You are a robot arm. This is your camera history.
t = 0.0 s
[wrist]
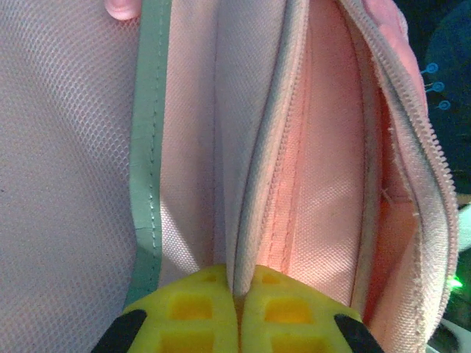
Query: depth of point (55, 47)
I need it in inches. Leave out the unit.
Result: 4
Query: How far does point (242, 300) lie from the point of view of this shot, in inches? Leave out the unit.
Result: 3
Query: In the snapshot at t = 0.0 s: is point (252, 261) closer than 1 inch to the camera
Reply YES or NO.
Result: NO.
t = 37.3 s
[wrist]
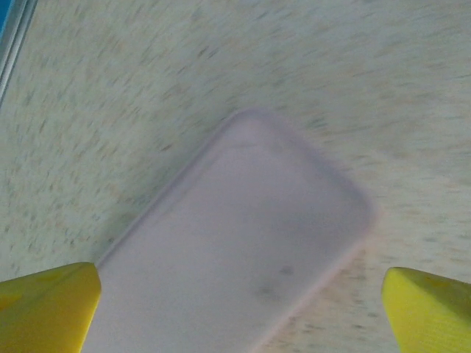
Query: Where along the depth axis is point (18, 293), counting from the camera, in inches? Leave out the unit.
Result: 3
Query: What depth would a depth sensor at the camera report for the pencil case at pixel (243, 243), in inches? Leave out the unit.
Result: 7
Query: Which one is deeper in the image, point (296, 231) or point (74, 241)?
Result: point (74, 241)
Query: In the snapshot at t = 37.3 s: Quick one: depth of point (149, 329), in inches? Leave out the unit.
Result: 7
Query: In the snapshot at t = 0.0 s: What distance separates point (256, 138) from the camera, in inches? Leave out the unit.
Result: 3
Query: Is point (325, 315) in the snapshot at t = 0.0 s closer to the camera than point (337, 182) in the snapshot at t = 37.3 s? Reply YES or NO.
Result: YES.
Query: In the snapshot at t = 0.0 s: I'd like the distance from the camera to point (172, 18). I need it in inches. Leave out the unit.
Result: 4
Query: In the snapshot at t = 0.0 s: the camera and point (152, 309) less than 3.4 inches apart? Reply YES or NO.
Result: YES.
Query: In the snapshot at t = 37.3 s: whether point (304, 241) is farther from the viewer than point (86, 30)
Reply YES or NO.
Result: NO.
